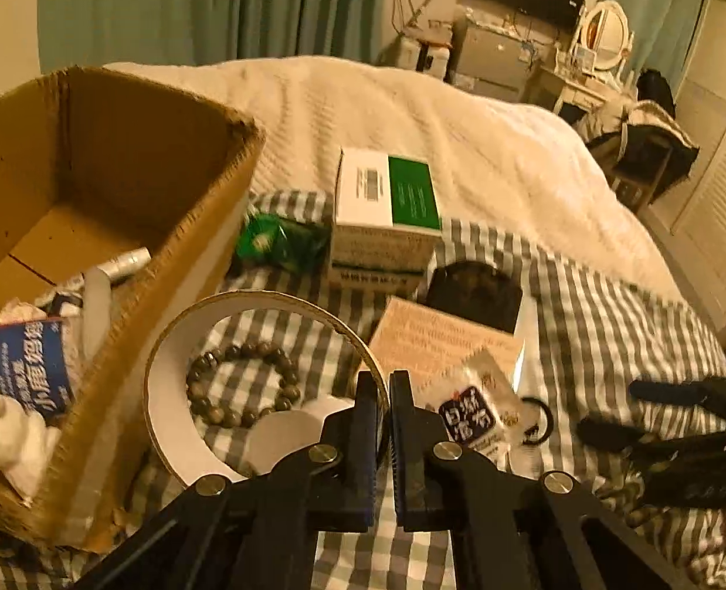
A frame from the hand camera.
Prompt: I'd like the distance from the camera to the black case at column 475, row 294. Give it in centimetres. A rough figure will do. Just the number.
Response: 26

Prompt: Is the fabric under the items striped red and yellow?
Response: No, it's a black-and-white checked fabric.

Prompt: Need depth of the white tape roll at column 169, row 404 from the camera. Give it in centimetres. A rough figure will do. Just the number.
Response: 14

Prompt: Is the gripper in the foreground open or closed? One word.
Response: Closed

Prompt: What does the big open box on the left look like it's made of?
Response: It looks like brown corrugated cardboard.

